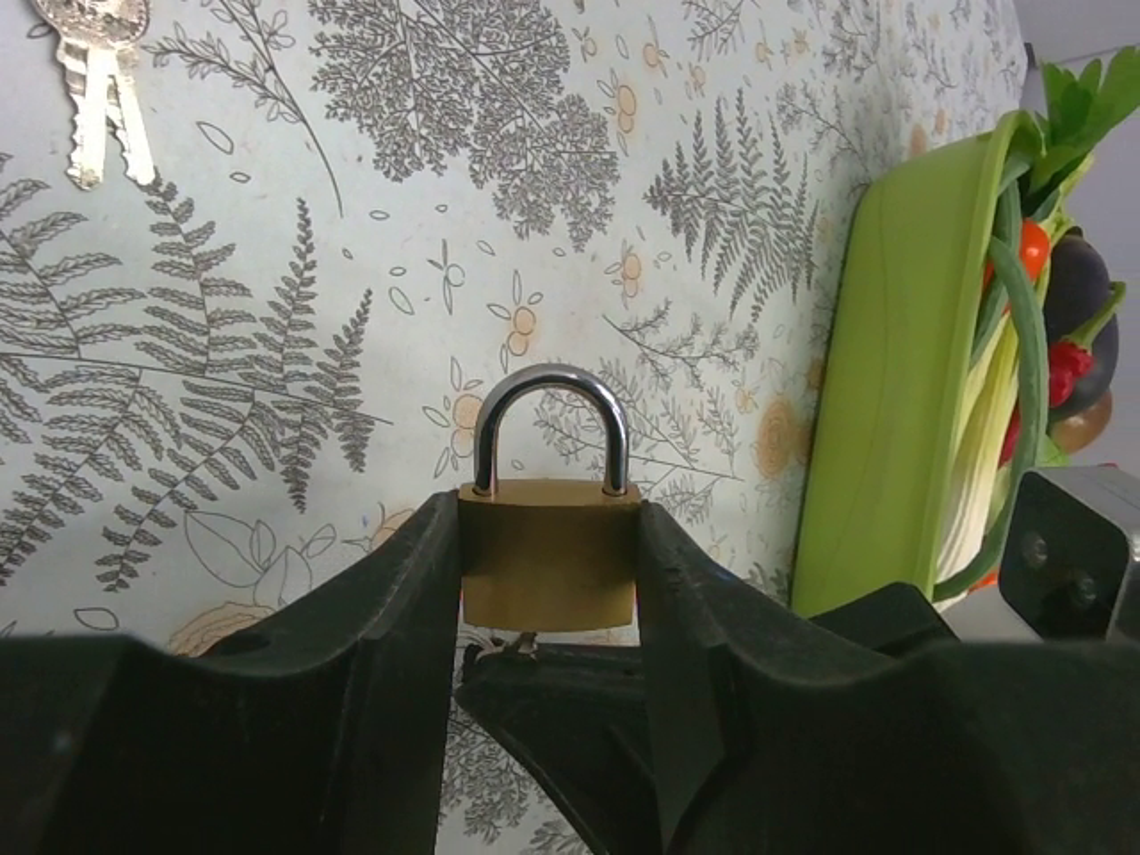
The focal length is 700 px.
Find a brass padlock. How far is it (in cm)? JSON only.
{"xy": [547, 544], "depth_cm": 13.9}
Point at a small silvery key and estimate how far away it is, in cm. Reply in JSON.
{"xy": [100, 31], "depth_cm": 13.7}
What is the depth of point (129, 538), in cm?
15.2
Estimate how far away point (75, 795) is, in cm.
3.2
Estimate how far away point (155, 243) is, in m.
0.15
